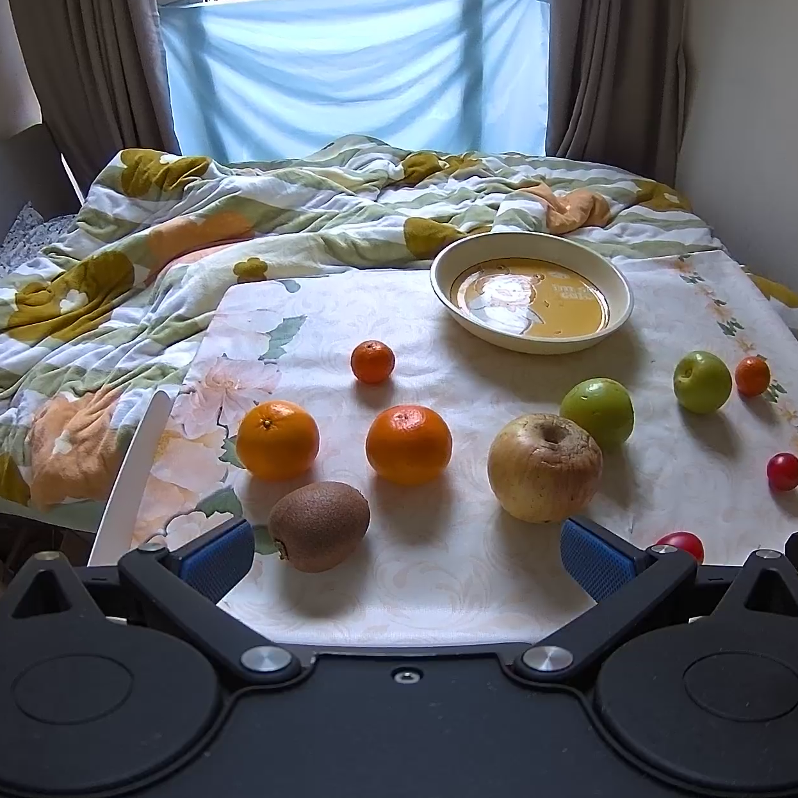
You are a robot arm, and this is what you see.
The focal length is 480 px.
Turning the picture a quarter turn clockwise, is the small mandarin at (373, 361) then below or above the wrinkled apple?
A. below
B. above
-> B
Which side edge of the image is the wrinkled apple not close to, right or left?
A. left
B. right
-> A
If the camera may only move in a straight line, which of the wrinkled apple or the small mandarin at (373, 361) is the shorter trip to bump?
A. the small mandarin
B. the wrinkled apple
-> B
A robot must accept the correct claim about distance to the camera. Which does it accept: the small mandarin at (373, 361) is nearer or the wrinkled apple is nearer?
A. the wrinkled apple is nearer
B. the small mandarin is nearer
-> A
